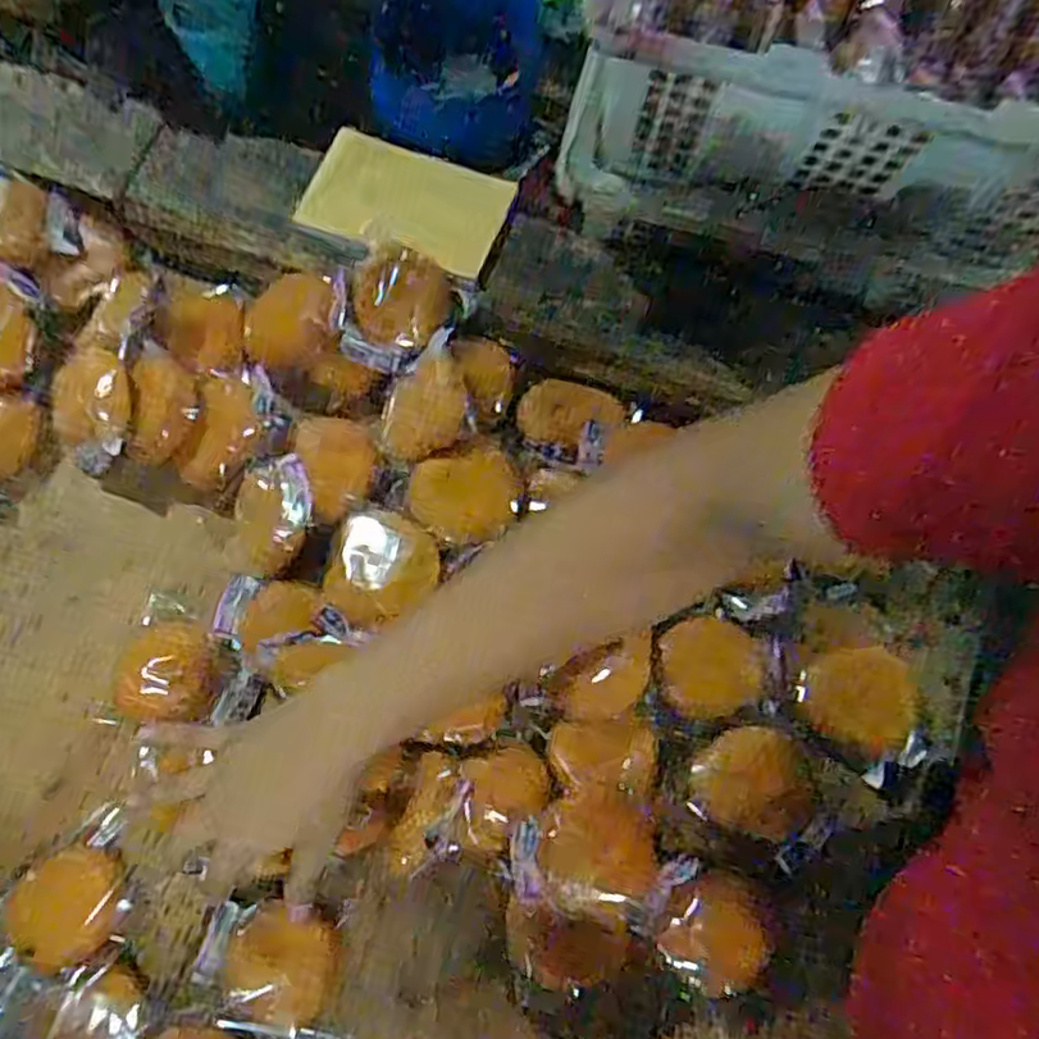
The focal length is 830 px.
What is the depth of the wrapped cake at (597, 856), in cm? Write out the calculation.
Edge pixels: (512, 864), (679, 864)
True size ≈ 11.7 cm
Size in the image = 679 - 512 = 167 px
Distance = focal length · true size / size in the image = 830 · 11.7 / 167 = 58.1 cm
